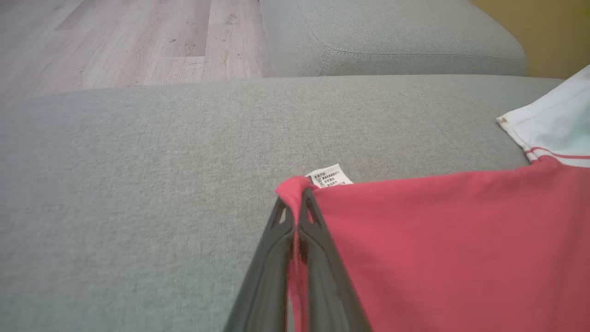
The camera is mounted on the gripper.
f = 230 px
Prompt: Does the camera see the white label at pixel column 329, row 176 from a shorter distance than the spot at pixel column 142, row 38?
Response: yes

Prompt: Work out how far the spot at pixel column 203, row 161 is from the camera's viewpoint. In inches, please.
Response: 7.2

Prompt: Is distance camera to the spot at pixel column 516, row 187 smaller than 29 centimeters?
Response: yes

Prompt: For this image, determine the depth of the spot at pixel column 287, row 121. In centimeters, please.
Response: 21.8

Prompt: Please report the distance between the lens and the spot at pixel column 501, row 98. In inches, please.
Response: 10.8

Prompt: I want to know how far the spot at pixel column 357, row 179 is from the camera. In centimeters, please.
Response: 18.0

